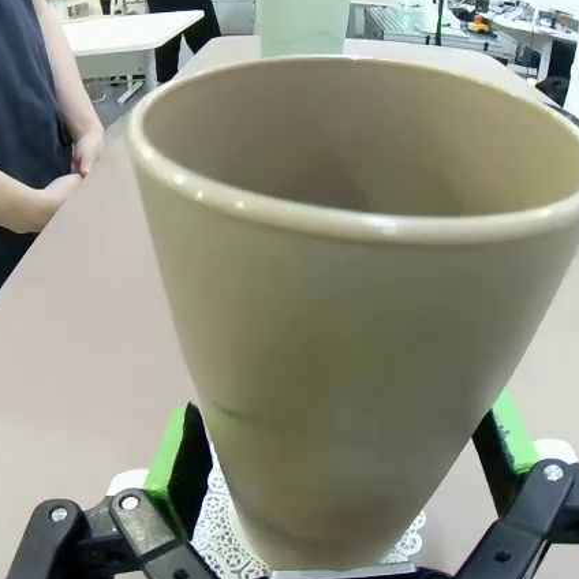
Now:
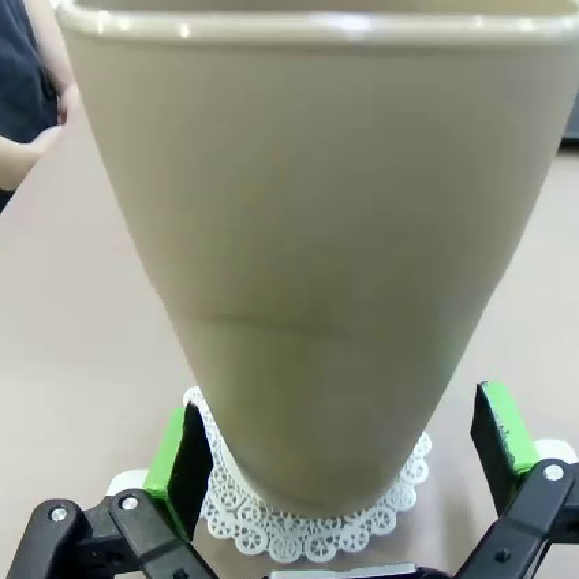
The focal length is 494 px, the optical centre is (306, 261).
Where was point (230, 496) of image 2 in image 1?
[234, 558]
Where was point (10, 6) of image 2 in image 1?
[33, 49]
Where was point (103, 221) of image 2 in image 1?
[115, 282]
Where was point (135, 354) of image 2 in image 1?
[143, 419]
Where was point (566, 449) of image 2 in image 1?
on the gripper
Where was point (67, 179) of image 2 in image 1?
[81, 235]
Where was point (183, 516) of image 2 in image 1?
on the gripper
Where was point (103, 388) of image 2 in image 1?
[110, 449]
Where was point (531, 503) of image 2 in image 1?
on the gripper
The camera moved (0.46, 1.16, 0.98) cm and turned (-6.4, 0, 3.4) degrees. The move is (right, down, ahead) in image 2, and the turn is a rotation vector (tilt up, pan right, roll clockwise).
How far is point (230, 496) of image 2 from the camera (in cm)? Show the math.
Match in image 1: (234, 558)
Lens distortion: too large to triangulate
Depth by eye: about 16.2 cm
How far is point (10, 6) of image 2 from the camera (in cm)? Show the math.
Match in image 1: (33, 49)
Lens distortion: too large to triangulate
Depth by eye: about 44.4 cm
